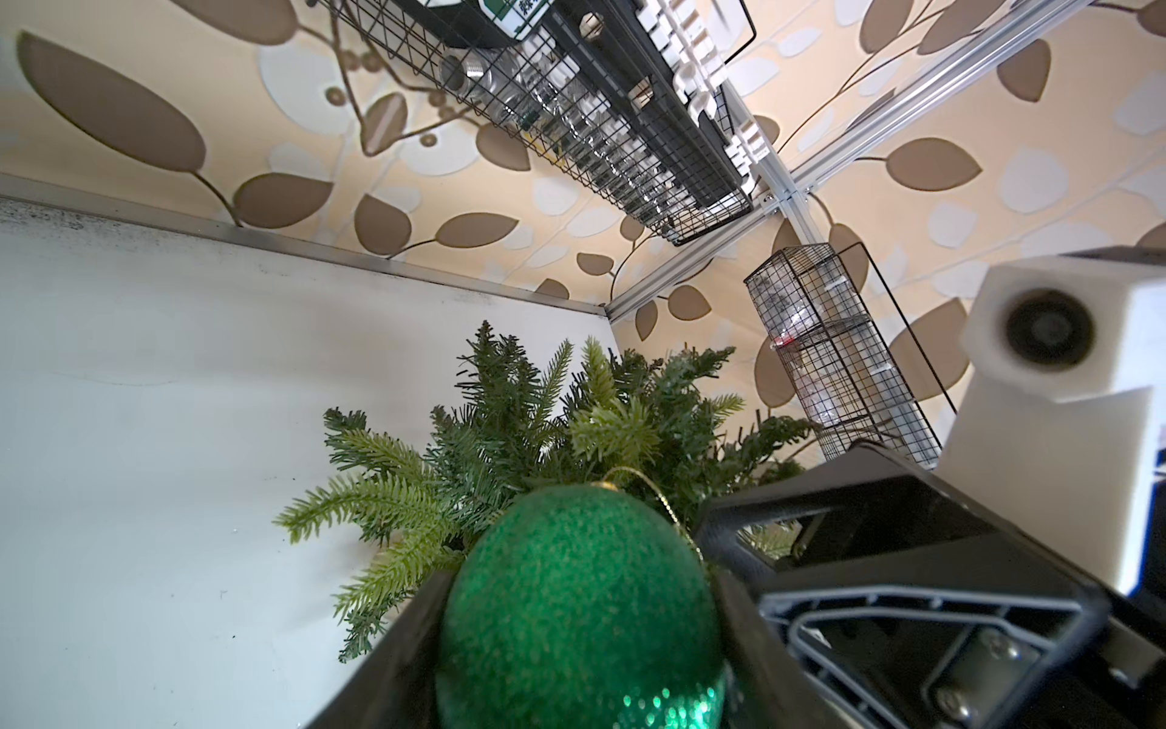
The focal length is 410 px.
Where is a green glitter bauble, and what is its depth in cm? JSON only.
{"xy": [580, 633], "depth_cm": 6.5}
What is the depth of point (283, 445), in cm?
37.9
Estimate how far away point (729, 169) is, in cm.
34.9
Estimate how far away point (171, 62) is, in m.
0.30
